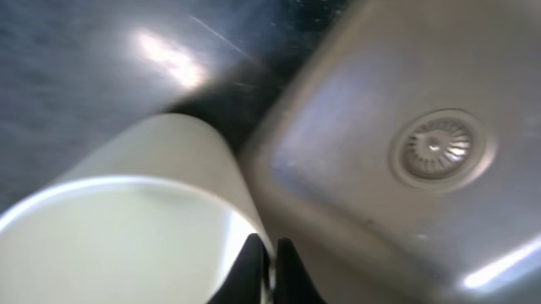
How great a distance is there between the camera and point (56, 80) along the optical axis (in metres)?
0.147

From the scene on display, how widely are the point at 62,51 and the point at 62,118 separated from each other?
3.9cm

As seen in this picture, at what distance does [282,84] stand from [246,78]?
0.018 metres

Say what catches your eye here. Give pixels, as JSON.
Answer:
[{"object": "sink drain", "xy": [435, 148]}, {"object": "white cup", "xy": [127, 219]}]

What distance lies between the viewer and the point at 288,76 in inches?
5.33

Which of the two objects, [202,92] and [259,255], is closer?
[259,255]

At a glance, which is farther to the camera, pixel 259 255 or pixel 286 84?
pixel 286 84

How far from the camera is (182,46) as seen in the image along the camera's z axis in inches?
5.22

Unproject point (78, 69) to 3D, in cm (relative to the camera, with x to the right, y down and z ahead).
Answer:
(-9.9, -4.4, 14.3)

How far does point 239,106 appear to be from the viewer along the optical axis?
0.145m

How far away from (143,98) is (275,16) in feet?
0.264

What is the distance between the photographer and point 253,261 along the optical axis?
7.9 centimetres

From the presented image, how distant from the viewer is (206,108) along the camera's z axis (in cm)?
14.7

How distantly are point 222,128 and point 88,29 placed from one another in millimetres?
80

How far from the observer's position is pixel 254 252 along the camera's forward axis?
0.084m

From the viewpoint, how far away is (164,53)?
0.135m

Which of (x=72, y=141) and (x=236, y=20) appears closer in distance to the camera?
(x=236, y=20)

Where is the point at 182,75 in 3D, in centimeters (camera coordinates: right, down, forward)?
(-4.4, -4.0, 14.0)
